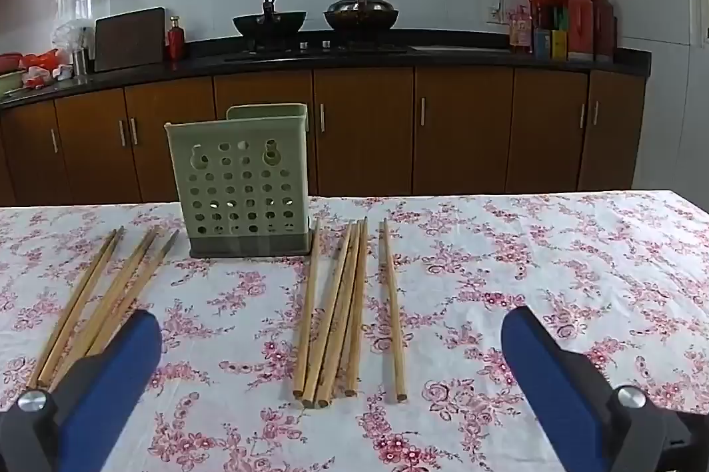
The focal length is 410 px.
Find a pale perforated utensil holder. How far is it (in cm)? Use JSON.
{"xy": [240, 170], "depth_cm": 37.4}
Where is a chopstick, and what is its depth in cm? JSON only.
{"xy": [48, 359], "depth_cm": 25.0}
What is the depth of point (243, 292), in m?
0.35
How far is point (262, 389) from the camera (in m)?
0.25
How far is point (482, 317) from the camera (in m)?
0.31
